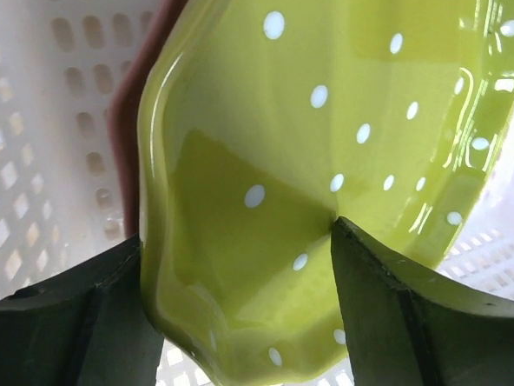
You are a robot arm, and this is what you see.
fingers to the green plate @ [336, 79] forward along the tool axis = 3 cm
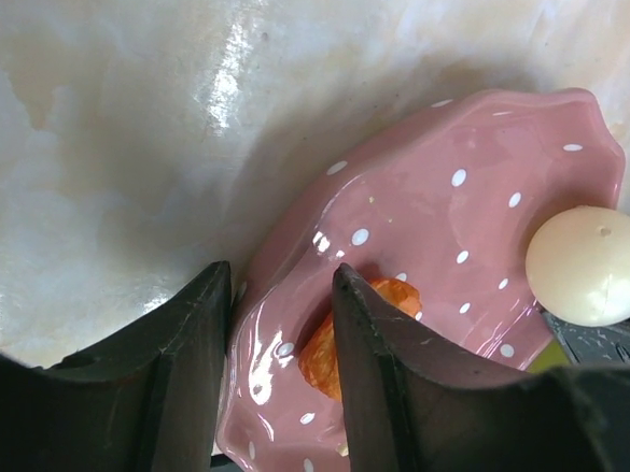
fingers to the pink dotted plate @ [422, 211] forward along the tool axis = 3 cm
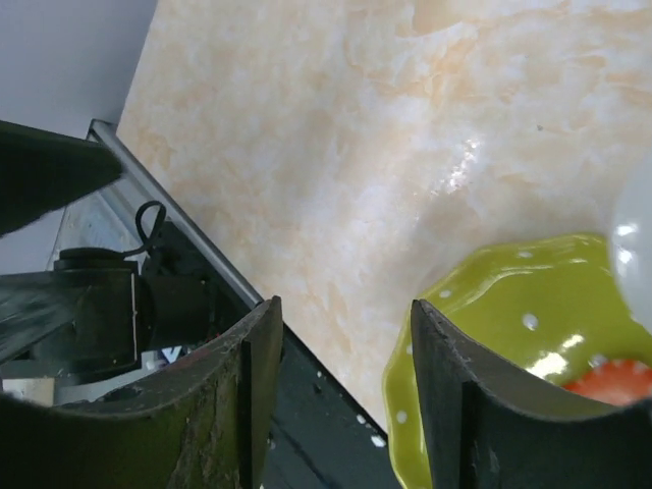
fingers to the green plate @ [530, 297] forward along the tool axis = 5 cm
